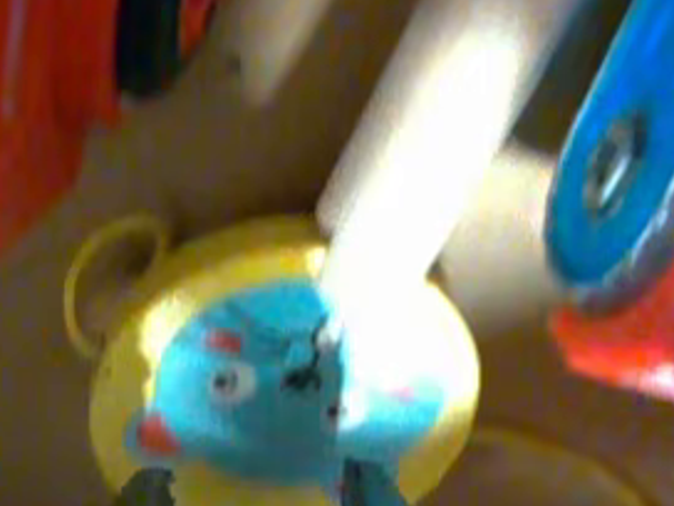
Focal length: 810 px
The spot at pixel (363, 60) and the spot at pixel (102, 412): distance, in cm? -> around 5.4 cm
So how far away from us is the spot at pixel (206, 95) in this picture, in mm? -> around 98 mm
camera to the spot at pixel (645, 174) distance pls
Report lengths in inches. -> around 3.1 in
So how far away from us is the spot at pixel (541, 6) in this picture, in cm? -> around 8.0 cm
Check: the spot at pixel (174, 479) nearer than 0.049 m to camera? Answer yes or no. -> no
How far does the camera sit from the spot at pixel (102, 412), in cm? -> around 10.0 cm
